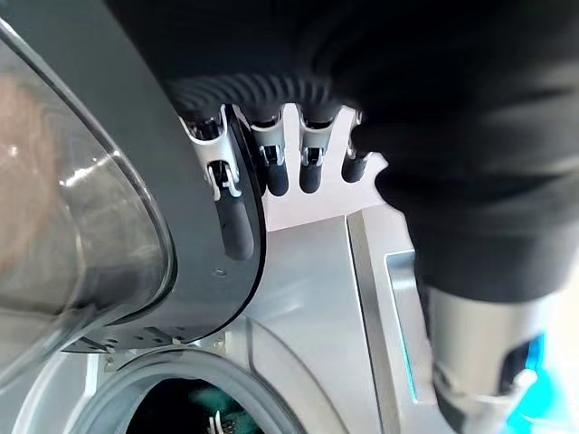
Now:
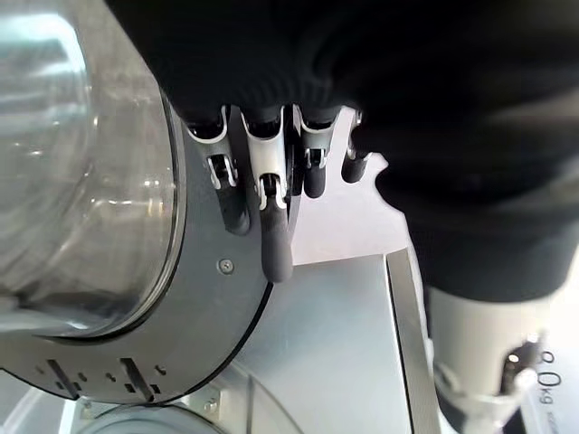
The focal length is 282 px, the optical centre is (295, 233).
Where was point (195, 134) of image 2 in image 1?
on the gripper
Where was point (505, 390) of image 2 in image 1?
on the gripper
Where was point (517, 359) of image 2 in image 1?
on the gripper
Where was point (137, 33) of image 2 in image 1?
on the gripper
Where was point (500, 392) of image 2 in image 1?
on the gripper
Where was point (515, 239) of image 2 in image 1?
on the gripper
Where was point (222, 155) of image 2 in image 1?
moved
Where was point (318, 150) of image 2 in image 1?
on the gripper
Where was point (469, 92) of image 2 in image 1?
on the gripper
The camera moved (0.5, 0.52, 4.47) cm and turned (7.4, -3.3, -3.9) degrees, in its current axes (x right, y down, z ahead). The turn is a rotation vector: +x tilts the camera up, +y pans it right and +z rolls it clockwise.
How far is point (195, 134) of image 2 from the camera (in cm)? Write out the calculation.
Same point in image 1: it moves with the camera, so can't triangulate
Estimated depth ~ 12.1 cm
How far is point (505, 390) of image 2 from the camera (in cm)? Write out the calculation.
Same point in image 1: it moves with the camera, so can't triangulate
Estimated depth ~ 8.3 cm
